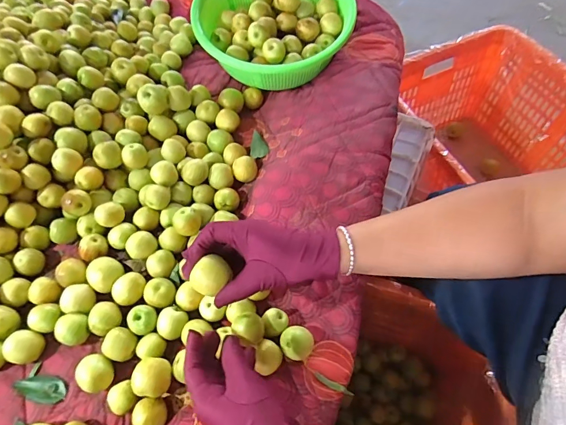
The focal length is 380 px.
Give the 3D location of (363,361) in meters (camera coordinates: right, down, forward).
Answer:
(0.162, 0.300, 0.763)

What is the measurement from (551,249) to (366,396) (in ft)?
1.711

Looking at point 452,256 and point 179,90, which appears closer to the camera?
point 452,256

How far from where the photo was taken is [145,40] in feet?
2.510

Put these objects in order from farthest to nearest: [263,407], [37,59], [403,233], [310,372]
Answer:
1. [37,59]
2. [310,372]
3. [403,233]
4. [263,407]

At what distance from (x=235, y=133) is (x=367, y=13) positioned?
361 millimetres

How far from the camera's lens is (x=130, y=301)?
0.480 metres

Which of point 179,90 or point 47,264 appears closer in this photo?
point 47,264

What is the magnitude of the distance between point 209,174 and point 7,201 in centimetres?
27.9

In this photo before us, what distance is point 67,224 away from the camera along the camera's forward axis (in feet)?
1.769

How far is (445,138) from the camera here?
1105mm

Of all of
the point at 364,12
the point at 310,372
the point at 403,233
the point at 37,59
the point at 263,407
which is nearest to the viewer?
the point at 263,407

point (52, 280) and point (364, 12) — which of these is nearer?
point (52, 280)

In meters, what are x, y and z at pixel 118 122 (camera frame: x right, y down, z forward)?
(-0.265, -0.144, 0.608)

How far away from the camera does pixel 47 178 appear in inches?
21.55

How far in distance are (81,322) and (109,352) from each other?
56 mm

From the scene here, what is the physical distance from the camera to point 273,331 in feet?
1.451

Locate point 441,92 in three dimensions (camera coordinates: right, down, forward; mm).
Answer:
(431, -325, 1025)

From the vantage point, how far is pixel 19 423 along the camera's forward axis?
17.02 inches

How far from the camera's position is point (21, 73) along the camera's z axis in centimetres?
56.9

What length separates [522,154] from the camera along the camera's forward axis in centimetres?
101.1

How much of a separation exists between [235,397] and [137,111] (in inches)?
18.94

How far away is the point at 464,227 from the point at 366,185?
18.4 cm
